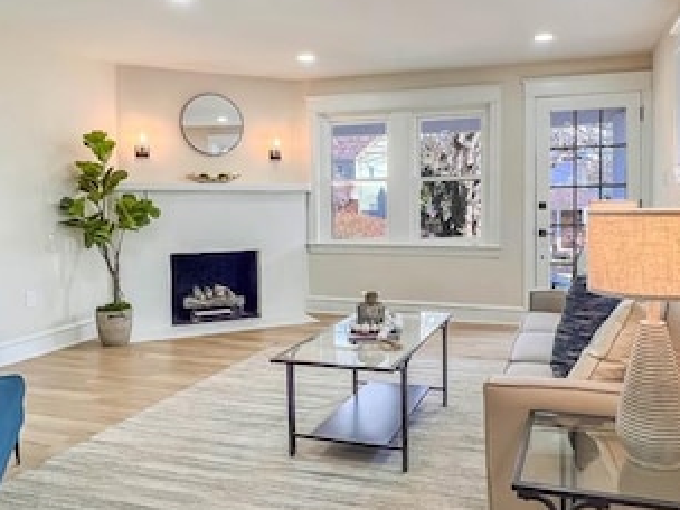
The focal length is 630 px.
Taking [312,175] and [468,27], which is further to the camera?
[312,175]

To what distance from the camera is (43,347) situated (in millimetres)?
5070

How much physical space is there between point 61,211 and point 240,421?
8.94 ft

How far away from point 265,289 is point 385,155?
1.74 meters

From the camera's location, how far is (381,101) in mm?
5916

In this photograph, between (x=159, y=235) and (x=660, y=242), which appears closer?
(x=660, y=242)

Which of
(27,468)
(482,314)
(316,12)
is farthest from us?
(482,314)

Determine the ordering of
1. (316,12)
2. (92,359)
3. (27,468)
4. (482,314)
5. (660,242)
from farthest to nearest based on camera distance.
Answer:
(482,314)
(92,359)
(316,12)
(27,468)
(660,242)

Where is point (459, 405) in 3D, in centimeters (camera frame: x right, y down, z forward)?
(70, 85, 359)

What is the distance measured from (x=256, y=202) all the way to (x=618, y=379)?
4.49 meters

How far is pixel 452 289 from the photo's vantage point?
19.4 feet

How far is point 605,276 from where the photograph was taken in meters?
1.48

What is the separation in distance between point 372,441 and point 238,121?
4.02 meters

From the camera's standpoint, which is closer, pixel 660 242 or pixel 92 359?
pixel 660 242

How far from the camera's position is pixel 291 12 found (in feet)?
13.1

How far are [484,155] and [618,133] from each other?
3.89 ft

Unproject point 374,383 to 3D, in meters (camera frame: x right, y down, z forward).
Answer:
(0.23, 0.76, 3.82)

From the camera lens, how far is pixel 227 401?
3.80 m

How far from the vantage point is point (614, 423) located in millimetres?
1748

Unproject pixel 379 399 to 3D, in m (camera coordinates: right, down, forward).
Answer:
(0.23, 0.79, 3.53)

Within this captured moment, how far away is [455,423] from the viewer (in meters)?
3.31

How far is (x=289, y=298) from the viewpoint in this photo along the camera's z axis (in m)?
6.18

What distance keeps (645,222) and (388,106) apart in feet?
15.3
